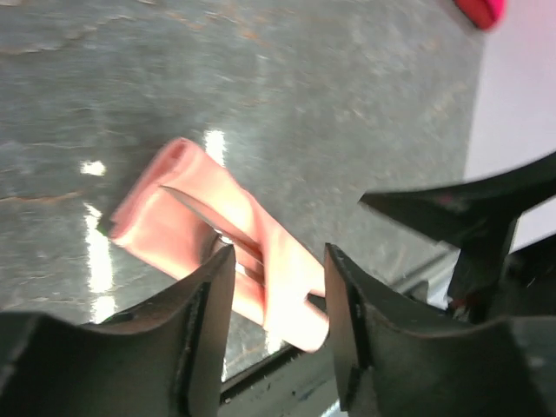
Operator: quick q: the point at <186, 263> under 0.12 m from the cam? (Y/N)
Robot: N
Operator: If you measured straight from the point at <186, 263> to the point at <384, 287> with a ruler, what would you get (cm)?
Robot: 17.2 cm
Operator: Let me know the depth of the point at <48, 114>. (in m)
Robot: 0.177 m
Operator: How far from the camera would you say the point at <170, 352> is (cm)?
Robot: 6.1 cm
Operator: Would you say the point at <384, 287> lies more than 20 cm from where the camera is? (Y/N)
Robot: N
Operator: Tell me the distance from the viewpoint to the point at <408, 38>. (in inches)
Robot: 17.6 in
